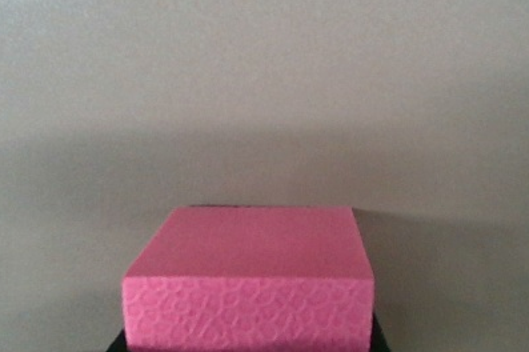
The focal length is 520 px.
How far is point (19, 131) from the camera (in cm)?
17.6
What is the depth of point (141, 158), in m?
0.173
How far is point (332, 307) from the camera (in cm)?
11.9
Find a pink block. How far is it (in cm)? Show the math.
Location: (248, 302)
Opposite edges: (127, 334), (369, 334)
Size in pixels = 369 - 127 = 242 px
Real size ≈ 5.7 cm
Depth = focal length * real size / size in pixels = 520 * 5.7 / 242 = 12.2 cm
